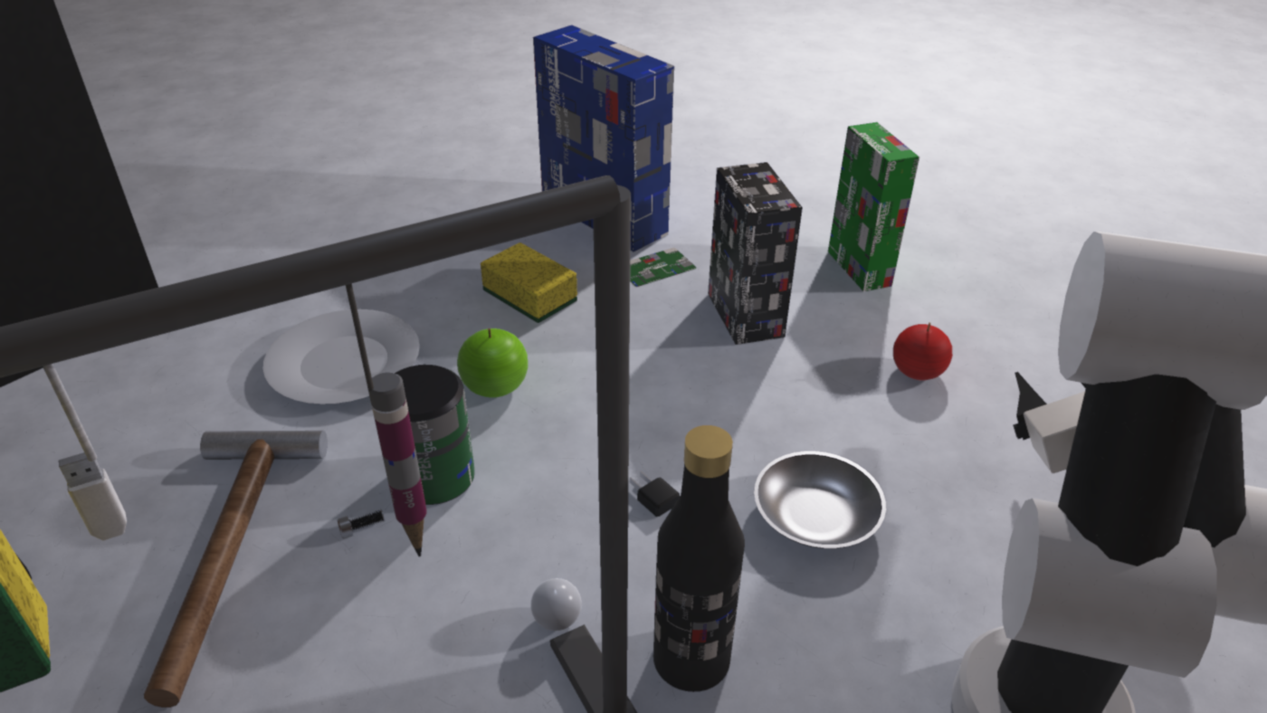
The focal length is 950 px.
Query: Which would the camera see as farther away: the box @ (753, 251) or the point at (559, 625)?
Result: box @ (753, 251)
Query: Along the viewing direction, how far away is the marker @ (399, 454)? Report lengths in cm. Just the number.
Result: 44.3
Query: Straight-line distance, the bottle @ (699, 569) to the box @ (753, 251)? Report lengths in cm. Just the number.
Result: 43.3
